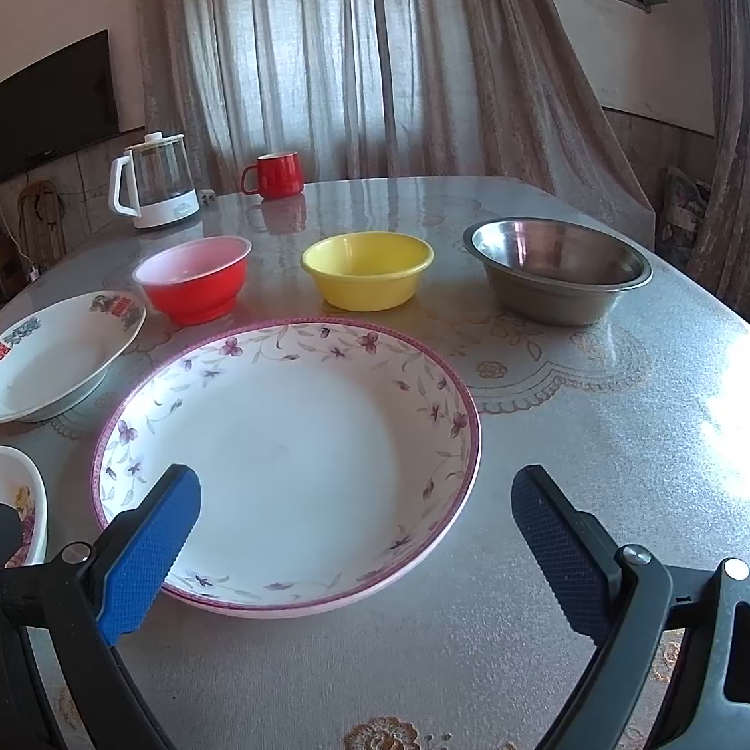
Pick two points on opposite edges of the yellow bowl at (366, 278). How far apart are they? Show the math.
Physical span ≈ 9.4 cm
Opposite edges: (306, 272), (423, 272)
Span in the image = 423 - 306 = 117 px
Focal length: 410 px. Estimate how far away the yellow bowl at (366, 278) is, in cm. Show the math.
Depth = focal length · physical span / span in the image = 410 · 9.4 / 117 = 32.9 cm
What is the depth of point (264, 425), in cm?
23.2
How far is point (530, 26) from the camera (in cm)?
127.1
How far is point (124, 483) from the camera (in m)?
0.18
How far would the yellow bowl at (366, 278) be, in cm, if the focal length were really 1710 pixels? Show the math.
Depth = focal length · physical span / span in the image = 1710 · 9.4 / 117 = 137.4 cm
